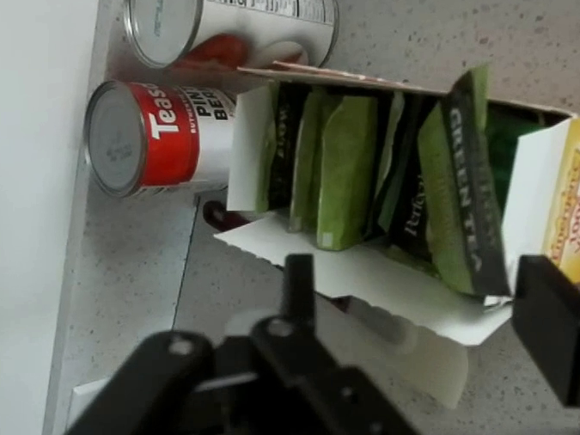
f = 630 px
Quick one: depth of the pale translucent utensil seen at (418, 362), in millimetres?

It's roughly 370 millimetres from the lens.

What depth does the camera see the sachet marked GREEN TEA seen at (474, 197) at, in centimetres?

I'd say 20.3 centimetres.

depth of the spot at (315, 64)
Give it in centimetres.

Somewhere near 40.3 centimetres.

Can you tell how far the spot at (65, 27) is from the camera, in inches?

16.0 inches, roughly.

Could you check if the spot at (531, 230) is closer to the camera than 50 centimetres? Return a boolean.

true

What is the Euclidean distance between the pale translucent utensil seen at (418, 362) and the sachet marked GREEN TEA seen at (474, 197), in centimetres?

Roughly 19.2 centimetres.

